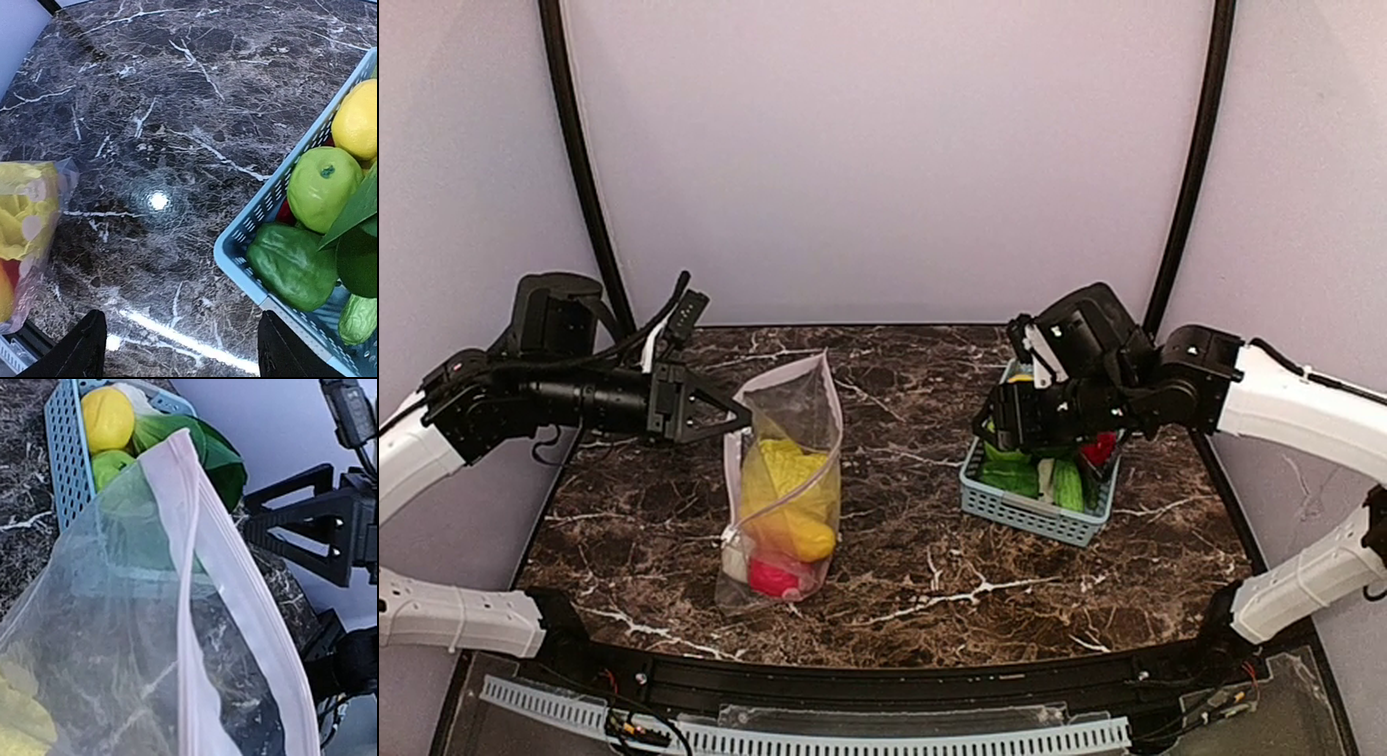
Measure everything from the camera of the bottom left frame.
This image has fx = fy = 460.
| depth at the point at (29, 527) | 46.0 cm |
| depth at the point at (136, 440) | 48.4 cm |
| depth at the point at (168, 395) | 60.5 cm |
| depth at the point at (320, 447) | 77.3 cm |
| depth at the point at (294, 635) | 71.8 cm |
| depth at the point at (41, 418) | 54.1 cm |
